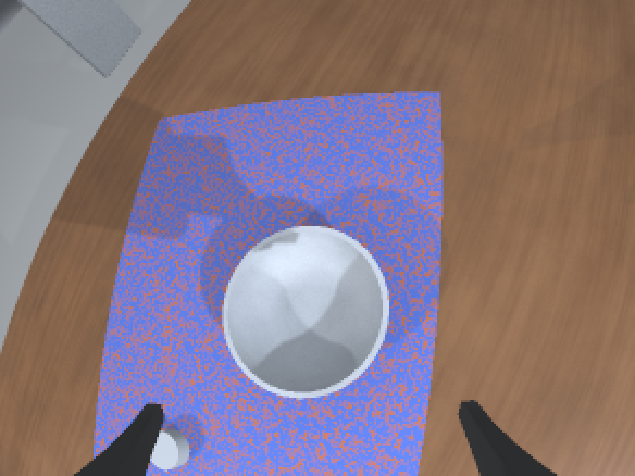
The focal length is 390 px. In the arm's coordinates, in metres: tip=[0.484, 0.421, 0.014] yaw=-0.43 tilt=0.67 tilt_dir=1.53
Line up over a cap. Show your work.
Cap: pixel (170, 451)
Spot straight below the gripper: (366, 393)
Error right in the image ≈ -0.116 m
Error up in the image ≈ -0.039 m
Image right, in the arm's axes = (cos(yaw), sin(yaw)) = (cos(-0.43), sin(-0.43)) = (0.909, -0.417)
Image up, in the arm's axes = (-sin(yaw), cos(yaw)) = (0.417, 0.909)
Move = error right · image right + error up · image up = -0.116 · (0.909, -0.417) + (-0.039) · (0.417, 0.909) = (-0.122, 0.013) m
Target = tip + move = (0.484, 0.421) + (-0.122, 0.013) = (0.362, 0.434) m
Length of the move = √((-0.122)² + 0.013²) = 0.123 m
Lined up already (within 0.02 m)? 0.123 ≥ 0.02, so no
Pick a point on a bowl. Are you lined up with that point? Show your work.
Bowl: pixel (305, 311)
Spot straight below the gripper: (366, 393)
Error right in the image ≈ -0.032 m
Error up in the image ≈ 0.046 m
Image right, in the arm's axes = (cos(yaw), sin(yaw)) = (cos(-0.43), sin(-0.43)) = (0.909, -0.417)
Image up, in the arm's axes = (-sin(yaw), cos(yaw)) = (0.417, 0.909)
Move = error right · image right + error up · image up = -0.032 · (0.909, -0.417) + 0.046 · (0.417, 0.909) = (-0.010, 0.055) m
Target = tip + move = (0.484, 0.421) + (-0.010, 0.055) = (0.474, 0.476) m
Length of the move = √((-0.010)² + 0.055²) = 0.056 m
Lined up (within 0.02 m)? 0.056 ≥ 0.02, so no
